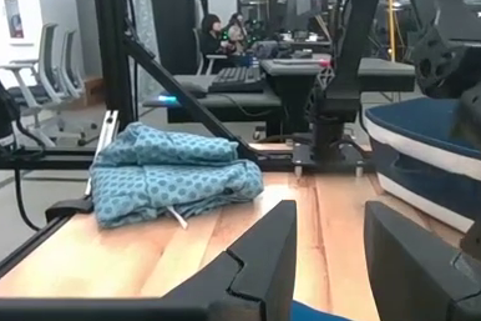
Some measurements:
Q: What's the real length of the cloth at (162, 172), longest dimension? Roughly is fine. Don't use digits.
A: Twenty-two centimetres
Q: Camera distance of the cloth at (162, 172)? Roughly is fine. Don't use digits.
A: Fifty-six centimetres
